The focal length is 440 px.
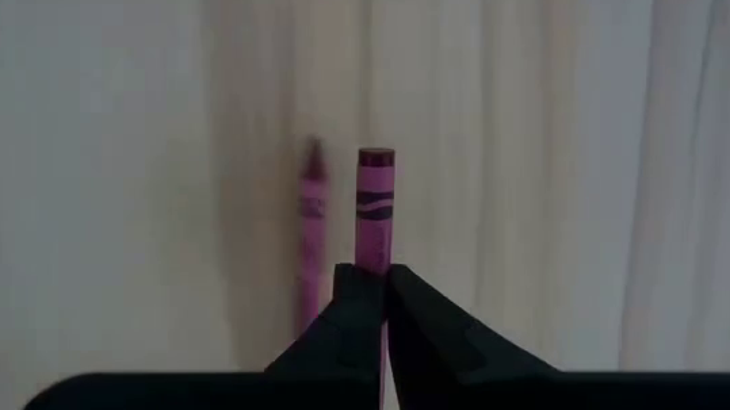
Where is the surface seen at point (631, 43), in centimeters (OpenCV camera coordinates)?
(8.7, -5.3, 14.7)

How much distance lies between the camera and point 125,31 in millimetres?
130

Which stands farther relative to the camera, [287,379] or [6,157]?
[6,157]

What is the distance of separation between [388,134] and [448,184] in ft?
0.087

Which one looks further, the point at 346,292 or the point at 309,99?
the point at 309,99

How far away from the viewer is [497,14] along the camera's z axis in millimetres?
141

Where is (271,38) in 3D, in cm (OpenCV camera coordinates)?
(-2.9, -5.2, 13.5)

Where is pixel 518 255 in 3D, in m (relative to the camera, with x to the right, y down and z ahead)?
(0.053, 0.017, 0.155)

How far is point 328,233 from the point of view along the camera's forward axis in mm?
147

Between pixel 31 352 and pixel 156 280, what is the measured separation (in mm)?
51

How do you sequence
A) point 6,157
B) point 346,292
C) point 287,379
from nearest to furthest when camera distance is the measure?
point 287,379, point 346,292, point 6,157

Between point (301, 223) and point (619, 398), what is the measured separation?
0.118 m

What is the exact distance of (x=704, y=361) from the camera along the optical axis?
170 mm

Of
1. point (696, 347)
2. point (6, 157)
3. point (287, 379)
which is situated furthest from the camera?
point (696, 347)

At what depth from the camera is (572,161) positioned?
0.152 meters

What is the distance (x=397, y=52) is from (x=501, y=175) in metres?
0.053

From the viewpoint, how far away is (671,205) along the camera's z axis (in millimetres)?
158

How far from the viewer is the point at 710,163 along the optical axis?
6.16 inches

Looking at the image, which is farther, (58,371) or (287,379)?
(58,371)

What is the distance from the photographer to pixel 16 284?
0.139 metres

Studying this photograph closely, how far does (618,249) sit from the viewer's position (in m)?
0.159

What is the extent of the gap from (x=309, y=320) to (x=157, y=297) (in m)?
0.052

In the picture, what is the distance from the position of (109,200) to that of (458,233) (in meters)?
0.116
